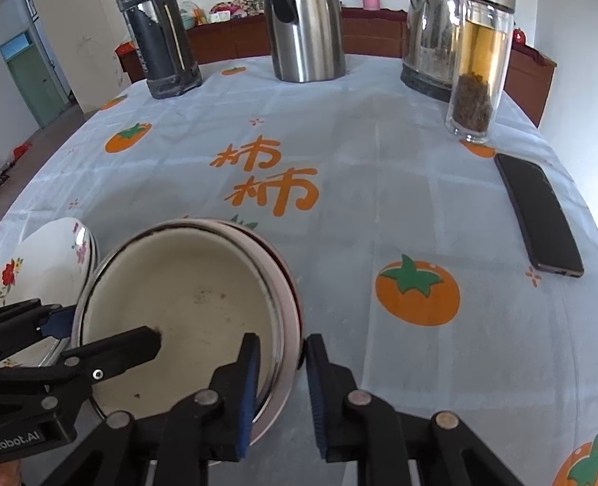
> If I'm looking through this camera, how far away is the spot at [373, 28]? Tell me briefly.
Somewhere near 1564 mm.
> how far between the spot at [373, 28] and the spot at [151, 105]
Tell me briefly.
Roughly 1814 mm in a straight line.
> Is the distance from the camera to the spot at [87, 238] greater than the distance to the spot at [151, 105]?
no
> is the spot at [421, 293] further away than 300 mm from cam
no
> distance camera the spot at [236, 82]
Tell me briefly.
489 mm.
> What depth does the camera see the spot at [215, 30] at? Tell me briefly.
Close to 1744 mm.
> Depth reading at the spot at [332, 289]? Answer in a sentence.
I'd estimate 198 mm.
